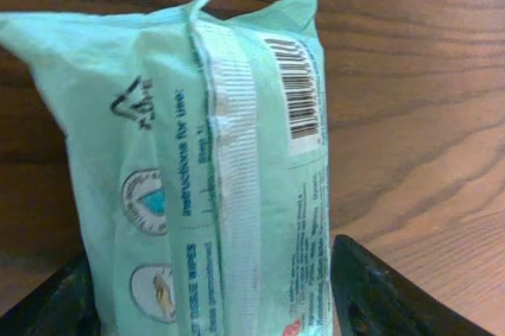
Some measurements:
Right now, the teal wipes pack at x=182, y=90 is 5 centimetres from the gripper tips.
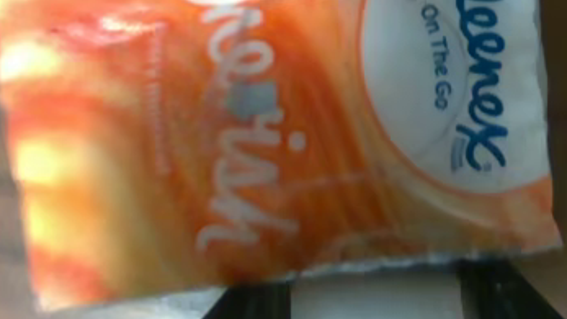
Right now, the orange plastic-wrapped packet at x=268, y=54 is 5 centimetres from the gripper tips.
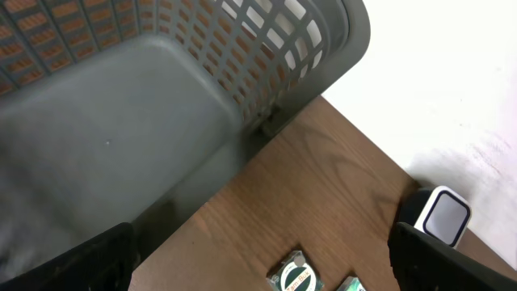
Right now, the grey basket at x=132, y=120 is 33 centimetres from the gripper tips.
